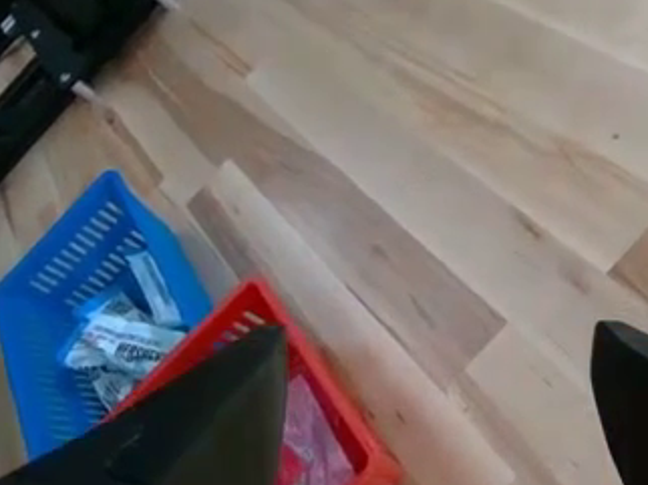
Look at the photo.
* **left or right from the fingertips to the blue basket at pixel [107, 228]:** left
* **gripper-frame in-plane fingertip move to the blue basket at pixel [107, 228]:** 19.0 centimeters left and 8.3 centimeters down
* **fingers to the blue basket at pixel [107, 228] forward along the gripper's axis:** 29.5 centimeters
